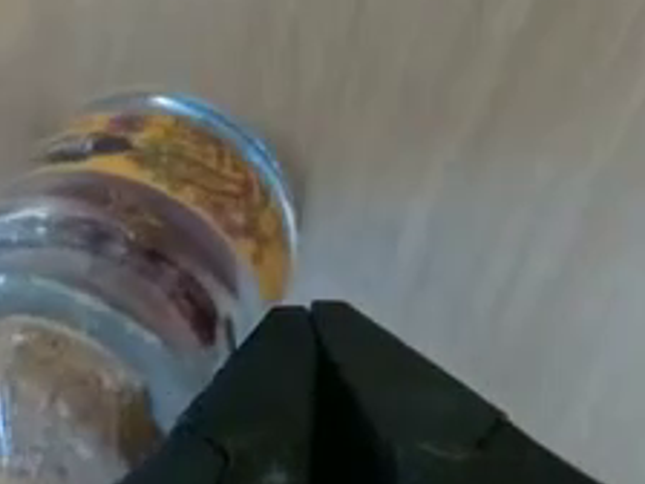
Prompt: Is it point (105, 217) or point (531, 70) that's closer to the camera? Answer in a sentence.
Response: Point (105, 217) is in front.

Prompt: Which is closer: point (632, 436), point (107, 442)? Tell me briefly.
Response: Point (107, 442), by the look of it.

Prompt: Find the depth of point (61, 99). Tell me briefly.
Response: Roughly 13.0 centimeters from the viewpoint.

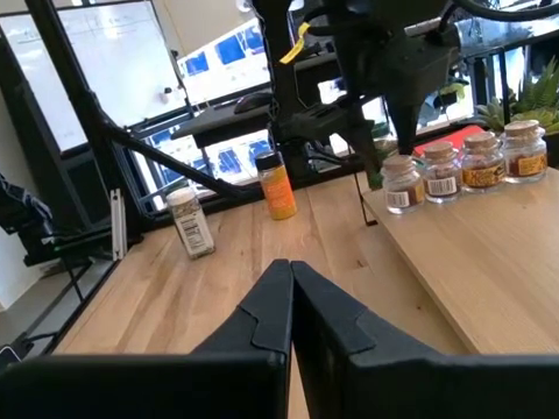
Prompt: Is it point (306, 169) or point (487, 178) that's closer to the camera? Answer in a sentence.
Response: Point (487, 178) is in front.

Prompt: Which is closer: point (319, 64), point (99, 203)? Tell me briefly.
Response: Point (319, 64), by the look of it.

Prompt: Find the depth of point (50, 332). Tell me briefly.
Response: Roughly 49.0 centimeters from the viewpoint.

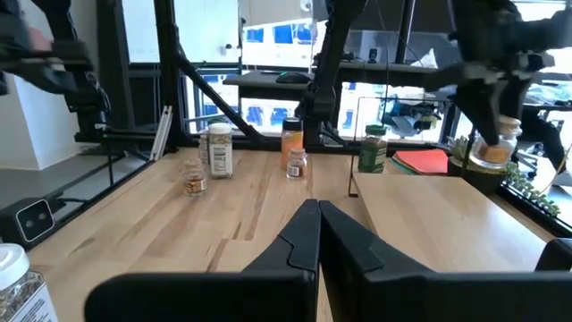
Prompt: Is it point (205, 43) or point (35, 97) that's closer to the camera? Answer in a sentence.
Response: Point (35, 97) is in front.

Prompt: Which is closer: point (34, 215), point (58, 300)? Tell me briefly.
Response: Point (58, 300), by the look of it.

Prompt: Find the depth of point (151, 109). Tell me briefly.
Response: Roughly 252.9 centimeters from the viewpoint.

